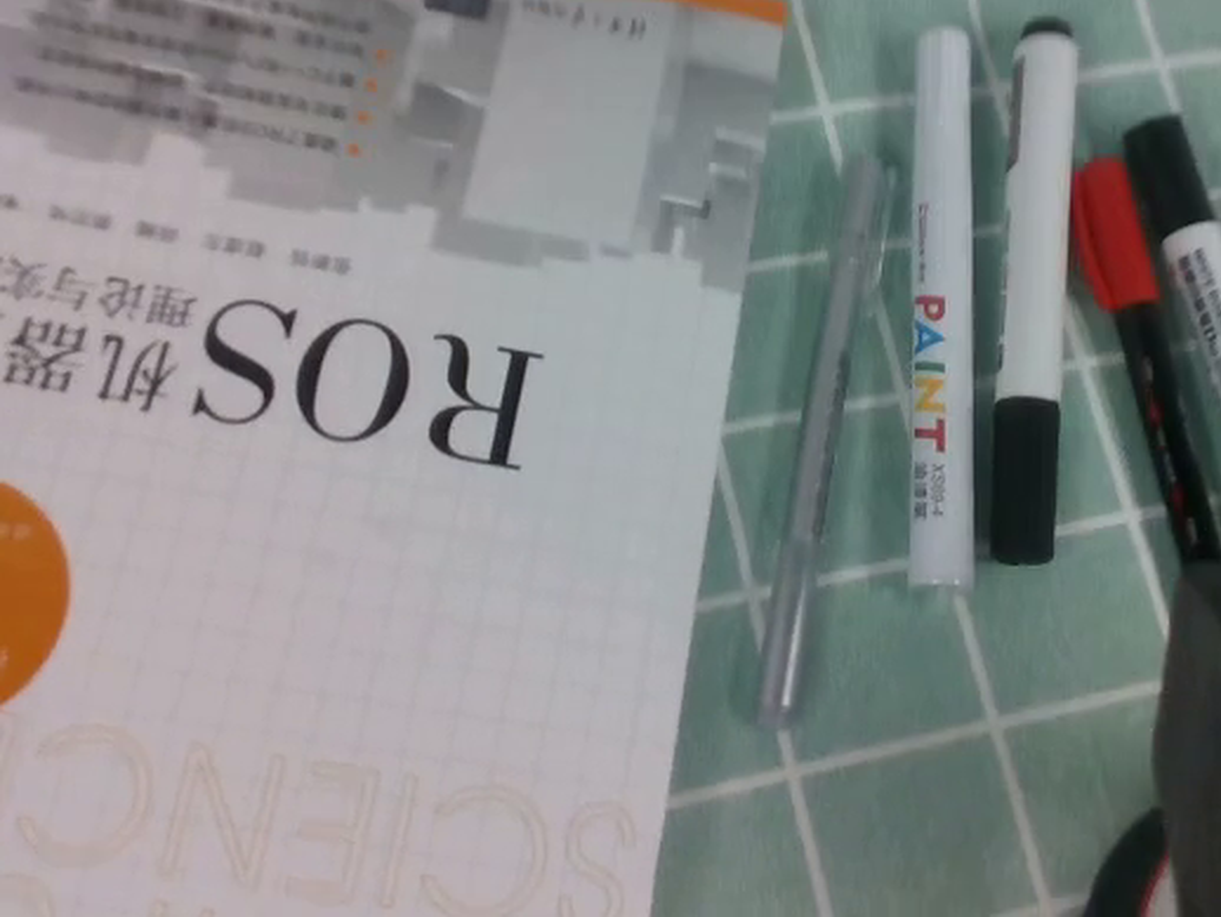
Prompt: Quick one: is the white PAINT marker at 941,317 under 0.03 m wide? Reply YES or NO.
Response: YES.

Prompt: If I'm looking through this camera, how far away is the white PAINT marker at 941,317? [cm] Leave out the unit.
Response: 33.8

